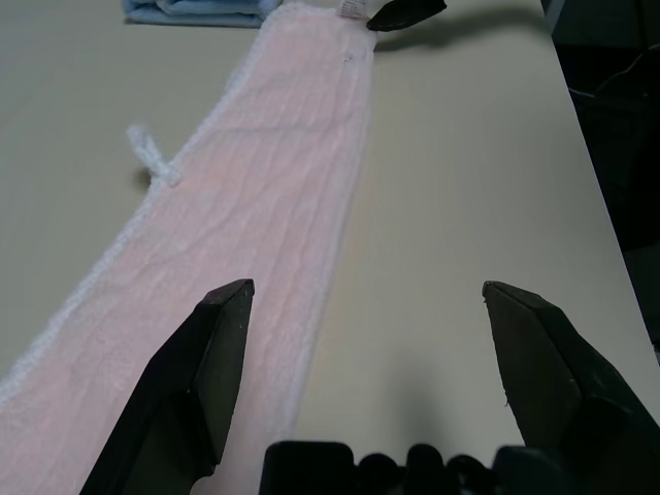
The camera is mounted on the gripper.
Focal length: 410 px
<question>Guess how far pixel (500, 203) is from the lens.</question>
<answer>0.239 m</answer>
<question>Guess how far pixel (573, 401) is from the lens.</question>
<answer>0.075 m</answer>
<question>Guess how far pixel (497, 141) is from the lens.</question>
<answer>0.280 m</answer>
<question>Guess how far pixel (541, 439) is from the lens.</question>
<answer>0.085 m</answer>
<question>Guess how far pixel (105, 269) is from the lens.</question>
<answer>0.210 m</answer>
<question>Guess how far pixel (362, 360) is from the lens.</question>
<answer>0.176 m</answer>
